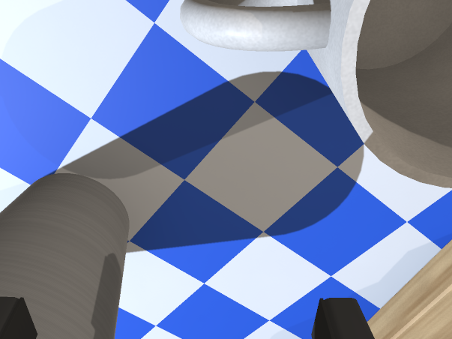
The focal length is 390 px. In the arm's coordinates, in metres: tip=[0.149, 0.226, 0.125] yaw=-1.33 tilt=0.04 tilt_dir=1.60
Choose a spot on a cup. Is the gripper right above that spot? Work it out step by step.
Cup: pixel (58, 264)
Spot straight below the gripper: (198, 144)
Offset right in the picture: about -0.048 m
Offset up in the picture: about -0.017 m
Picture right, in the arm's axes = (cos(yaw), sin(yaw)) = (cos(-1.33), sin(-1.33)) = (0.238, -0.971)
Picture up, in the arm's axes = (-sin(yaw), cos(yaw)) = (0.971, 0.238)
Move = offset right * picture right + offset up * picture up = -0.048 * (0.238, -0.971) + (-0.017) * (0.971, 0.238) = (-0.028, 0.043) m
Target = tip + move = (0.149, 0.226) + (-0.028, 0.043) = (0.121, 0.269) m
Distance to move = sqrt((-0.028)^2 + 0.043^2) = 0.051 m
Lined up (within 0.02 m)? 0.051 >= 0.02, so no
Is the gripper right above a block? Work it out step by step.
Block: pixel (419, 314)
Spot straight below the gripper: (198, 144)
Offset right in the picture: about 0.125 m
Offset up in the picture: about -0.092 m
Picture right, in the arm's axes = (cos(yaw), sin(yaw)) = (cos(-1.33), sin(-1.33)) = (0.238, -0.971)
Picture up, in the arm's axes = (-sin(yaw), cos(yaw)) = (0.971, 0.238)
Move = offset right * picture right + offset up * picture up = 0.125 * (0.238, -0.971) + (-0.092) * (0.971, 0.238) = (-0.060, -0.143) m
Target = tip + move = (0.149, 0.226) + (-0.060, -0.143) = (0.089, 0.083) m
Distance to move = sqrt((-0.060)^2 + (-0.143)^2) = 0.155 m
Lined up (within 0.02 m)? 0.155 >= 0.02, so no
